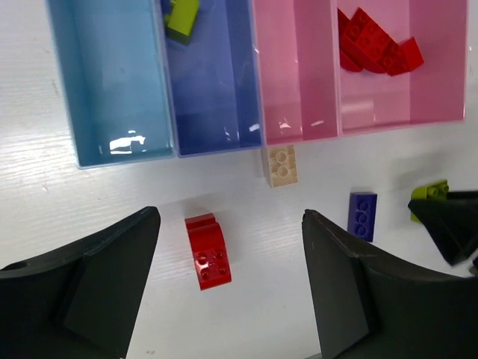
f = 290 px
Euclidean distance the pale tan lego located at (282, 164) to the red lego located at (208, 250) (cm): 12.1
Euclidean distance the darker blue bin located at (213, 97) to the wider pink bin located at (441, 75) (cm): 25.1
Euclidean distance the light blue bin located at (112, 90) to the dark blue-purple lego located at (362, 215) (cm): 31.9
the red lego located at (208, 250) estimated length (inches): 3.1
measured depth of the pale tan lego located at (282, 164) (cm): 31.7
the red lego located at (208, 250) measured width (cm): 3.2
